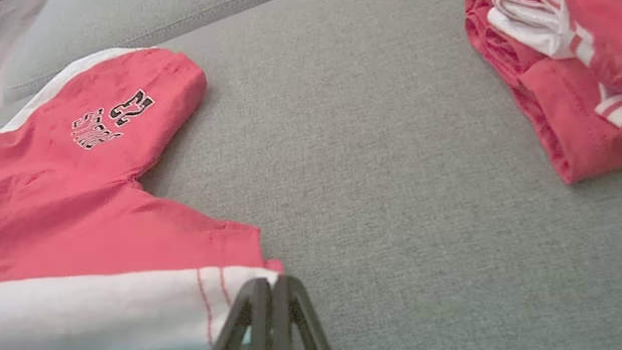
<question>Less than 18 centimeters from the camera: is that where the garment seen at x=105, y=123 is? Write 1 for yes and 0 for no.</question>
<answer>0</answer>
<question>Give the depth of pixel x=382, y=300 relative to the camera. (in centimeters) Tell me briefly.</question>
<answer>The range from the camera to pixel x=382, y=300 is 21.5 centimeters.</answer>
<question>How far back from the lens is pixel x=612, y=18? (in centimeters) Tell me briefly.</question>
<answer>Pixel x=612, y=18 sits 25.9 centimeters from the camera.</answer>
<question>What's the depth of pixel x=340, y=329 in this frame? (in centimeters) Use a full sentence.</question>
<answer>From where the picture was taken, pixel x=340, y=329 is about 21.1 centimeters away.</answer>
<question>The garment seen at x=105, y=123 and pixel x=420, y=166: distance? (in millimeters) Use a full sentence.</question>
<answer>The distance of the garment seen at x=105, y=123 from pixel x=420, y=166 is about 222 millimeters.</answer>
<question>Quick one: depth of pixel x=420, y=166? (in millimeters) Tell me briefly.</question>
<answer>The distance from the camera to pixel x=420, y=166 is 260 millimeters.</answer>
